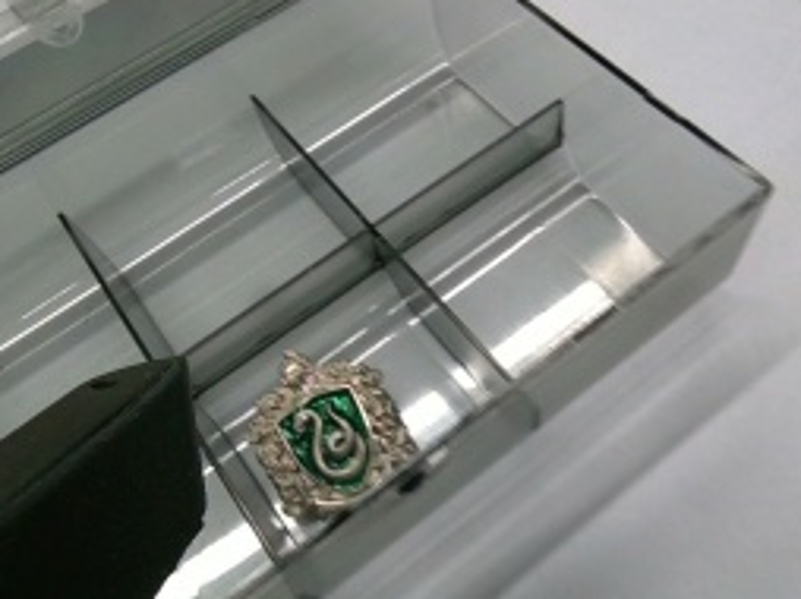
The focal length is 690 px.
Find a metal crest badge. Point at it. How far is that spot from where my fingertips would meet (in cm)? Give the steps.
Where the fingertips would meet: pixel (543, 384), depth: about 11.2 cm
Metal crest badge: pixel (332, 439), depth: about 16.4 cm
Ahead = object depth - fingertip depth = 16.4 - 11.2 = 5.2 cm
Right of the fingertips: about -4.6 cm
Down from the fingertips: about 1.4 cm
Straight-line distance = sqrt(ahead^2 + right^2 + down^2) = sqrt(5.2^2 + (-4.6)^2 + 1.4^2) = 7.1 cm
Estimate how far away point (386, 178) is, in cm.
20.3
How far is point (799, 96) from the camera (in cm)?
20.3
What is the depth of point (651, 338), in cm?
17.3
